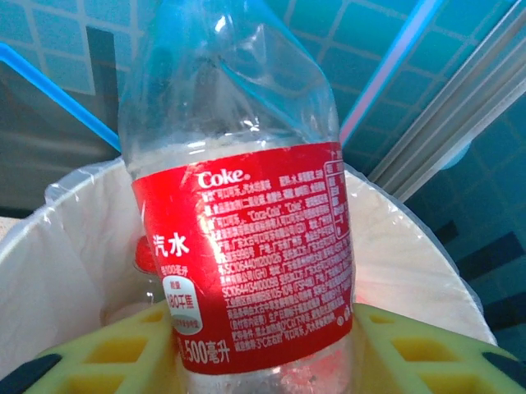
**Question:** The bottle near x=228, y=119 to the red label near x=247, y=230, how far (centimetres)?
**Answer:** 2.2 cm.

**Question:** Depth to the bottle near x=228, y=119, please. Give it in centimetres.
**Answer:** 6.4 cm.

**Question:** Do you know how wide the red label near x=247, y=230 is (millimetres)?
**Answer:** 43 mm.

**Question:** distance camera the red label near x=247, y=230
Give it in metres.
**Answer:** 0.060 m.

